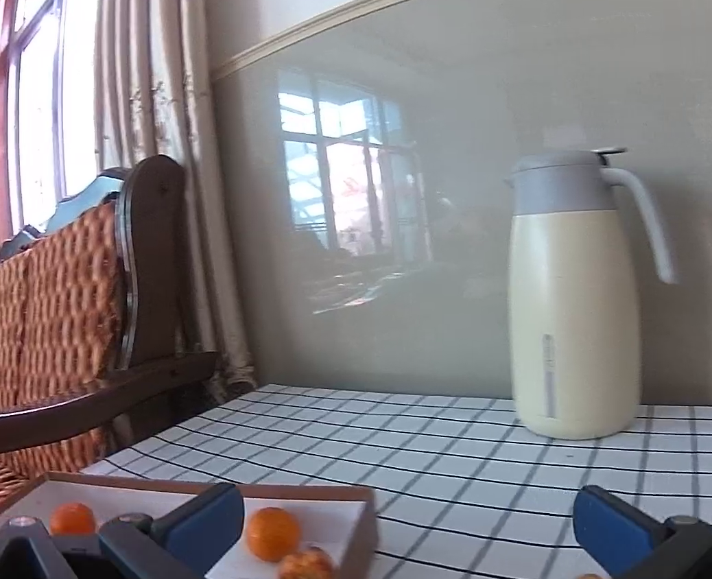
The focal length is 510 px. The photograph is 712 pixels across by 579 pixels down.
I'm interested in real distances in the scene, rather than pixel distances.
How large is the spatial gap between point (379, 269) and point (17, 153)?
189.0cm

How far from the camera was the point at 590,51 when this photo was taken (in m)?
0.520

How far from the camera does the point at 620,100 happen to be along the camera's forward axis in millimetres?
509

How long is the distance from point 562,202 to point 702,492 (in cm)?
28.0

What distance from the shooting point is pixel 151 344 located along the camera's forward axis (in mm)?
776

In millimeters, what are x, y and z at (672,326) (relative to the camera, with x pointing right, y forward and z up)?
(357, 502, -32)

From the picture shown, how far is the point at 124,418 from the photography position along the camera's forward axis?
2.307ft

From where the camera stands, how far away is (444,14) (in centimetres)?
61.7

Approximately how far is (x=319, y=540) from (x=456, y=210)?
44.8 centimetres

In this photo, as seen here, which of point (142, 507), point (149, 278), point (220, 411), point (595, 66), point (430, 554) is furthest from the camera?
point (149, 278)

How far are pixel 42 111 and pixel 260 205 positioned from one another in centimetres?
139.7

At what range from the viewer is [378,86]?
0.686m

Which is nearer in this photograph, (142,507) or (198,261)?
(142,507)

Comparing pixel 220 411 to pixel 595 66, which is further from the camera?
pixel 220 411

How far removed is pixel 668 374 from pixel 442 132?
1.349 feet

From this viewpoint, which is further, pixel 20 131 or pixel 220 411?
pixel 20 131

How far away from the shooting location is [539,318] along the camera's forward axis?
0.455 metres

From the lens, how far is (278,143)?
0.801 m

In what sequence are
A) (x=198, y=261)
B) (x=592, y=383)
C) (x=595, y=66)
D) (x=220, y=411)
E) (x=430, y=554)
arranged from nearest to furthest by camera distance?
(x=430, y=554), (x=592, y=383), (x=595, y=66), (x=220, y=411), (x=198, y=261)

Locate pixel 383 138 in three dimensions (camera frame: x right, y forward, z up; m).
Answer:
(0.035, 0.693, 0.210)

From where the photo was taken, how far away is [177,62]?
2.731 ft

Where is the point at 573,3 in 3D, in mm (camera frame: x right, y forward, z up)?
(250, 520, 365)

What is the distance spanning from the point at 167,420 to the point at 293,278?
301mm
